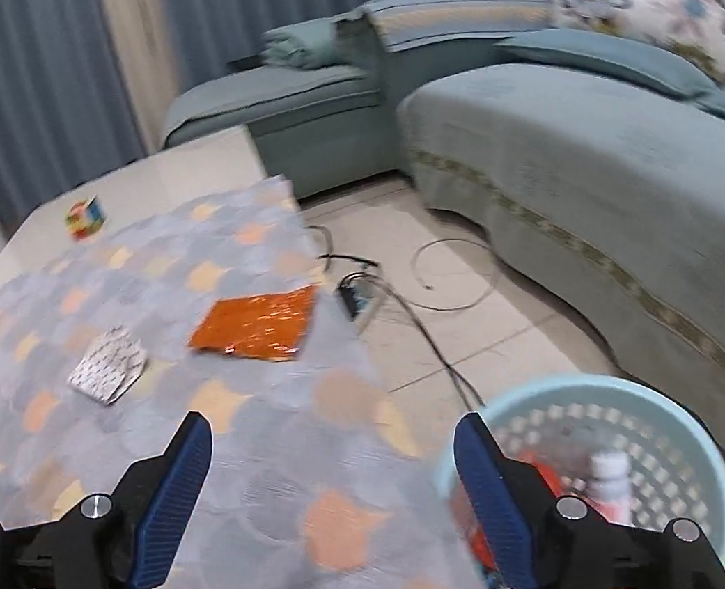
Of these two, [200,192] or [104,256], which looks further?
[200,192]

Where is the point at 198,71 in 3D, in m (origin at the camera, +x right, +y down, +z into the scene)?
(-0.825, -1.165, 1.886)

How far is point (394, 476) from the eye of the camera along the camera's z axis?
242mm

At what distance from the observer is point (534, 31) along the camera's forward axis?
104.8cm

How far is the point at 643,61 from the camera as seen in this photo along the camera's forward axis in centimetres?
74.4

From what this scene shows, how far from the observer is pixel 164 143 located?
111.6 cm

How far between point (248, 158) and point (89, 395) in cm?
60.9

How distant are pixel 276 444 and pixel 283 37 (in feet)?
5.365

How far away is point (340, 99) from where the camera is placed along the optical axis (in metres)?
1.256

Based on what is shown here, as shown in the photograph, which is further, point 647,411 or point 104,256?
point 104,256

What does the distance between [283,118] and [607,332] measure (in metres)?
1.055

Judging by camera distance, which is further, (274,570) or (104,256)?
(104,256)

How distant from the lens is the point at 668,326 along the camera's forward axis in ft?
1.825

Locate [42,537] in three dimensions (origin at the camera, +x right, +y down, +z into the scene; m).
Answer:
(-0.064, 0.048, 0.058)

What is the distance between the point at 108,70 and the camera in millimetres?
1665

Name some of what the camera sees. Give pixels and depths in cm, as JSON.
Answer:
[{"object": "patterned counter", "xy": [268, 491], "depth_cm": 24.3}, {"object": "basket", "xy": [679, 457], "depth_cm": 29.1}, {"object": "silver blister pack", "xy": [109, 366], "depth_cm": 35.7}]

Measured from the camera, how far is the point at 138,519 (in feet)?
0.218

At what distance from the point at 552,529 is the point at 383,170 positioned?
148.2 cm
